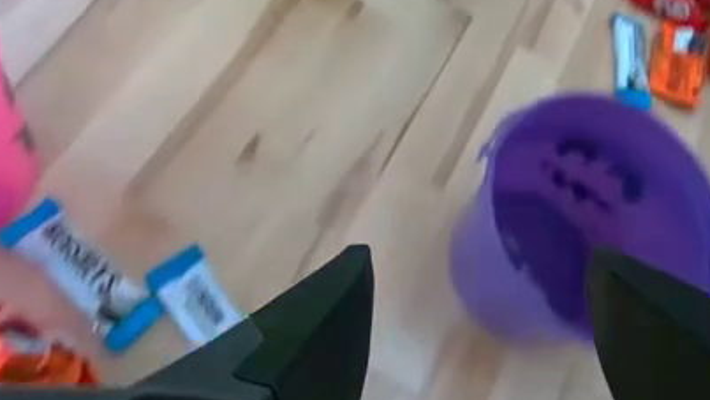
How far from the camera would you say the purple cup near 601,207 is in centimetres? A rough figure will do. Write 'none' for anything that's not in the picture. approx. 38 centimetres
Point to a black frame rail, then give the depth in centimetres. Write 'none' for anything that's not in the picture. none
